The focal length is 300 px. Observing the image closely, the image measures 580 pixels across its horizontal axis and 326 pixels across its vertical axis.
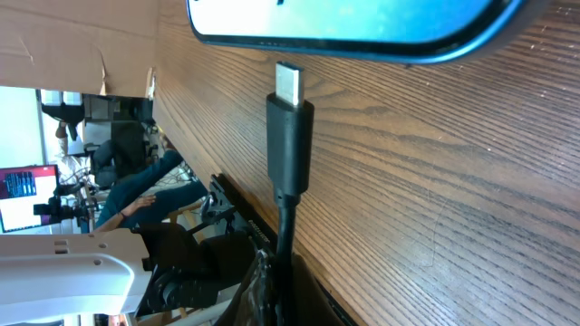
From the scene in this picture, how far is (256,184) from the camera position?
0.411m

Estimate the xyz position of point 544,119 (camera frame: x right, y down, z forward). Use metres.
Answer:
(0.152, -0.025, 0.172)

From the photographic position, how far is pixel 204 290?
0.302 meters

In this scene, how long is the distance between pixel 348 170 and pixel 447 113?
0.103m

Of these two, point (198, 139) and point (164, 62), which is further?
point (164, 62)

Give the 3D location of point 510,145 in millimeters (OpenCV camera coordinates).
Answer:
(142, -10, 185)

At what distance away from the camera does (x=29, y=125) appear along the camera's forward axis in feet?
9.413

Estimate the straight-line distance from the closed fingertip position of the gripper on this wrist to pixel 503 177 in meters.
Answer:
0.171

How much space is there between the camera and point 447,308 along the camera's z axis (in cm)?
22.2

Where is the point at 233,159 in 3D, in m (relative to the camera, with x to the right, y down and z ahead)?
(-0.084, -0.003, 0.456)

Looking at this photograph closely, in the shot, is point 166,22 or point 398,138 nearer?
point 398,138

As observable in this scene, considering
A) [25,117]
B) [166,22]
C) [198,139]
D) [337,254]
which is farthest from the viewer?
[25,117]

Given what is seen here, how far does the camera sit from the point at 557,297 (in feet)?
0.568

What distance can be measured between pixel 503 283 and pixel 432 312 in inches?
2.40

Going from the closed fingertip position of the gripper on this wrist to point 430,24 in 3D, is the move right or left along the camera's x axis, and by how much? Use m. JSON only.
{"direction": "right", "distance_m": 0.017}

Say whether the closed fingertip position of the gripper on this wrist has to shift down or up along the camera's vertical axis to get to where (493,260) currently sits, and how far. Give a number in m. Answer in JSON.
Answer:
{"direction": "down", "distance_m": 0.032}

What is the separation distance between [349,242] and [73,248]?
0.242 metres

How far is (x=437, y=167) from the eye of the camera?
0.726 feet

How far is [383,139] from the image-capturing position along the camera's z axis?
25.4 centimetres

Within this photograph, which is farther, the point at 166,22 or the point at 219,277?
the point at 166,22

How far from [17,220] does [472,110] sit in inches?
106.27

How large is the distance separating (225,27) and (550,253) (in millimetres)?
220

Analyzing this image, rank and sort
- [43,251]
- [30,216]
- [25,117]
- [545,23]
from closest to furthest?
[545,23]
[43,251]
[30,216]
[25,117]

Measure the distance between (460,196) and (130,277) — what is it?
27.5 centimetres

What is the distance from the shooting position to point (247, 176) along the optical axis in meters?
0.427

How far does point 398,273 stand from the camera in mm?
252

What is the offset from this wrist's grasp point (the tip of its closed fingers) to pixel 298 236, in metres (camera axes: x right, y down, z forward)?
(0.013, 0.054, 0.255)
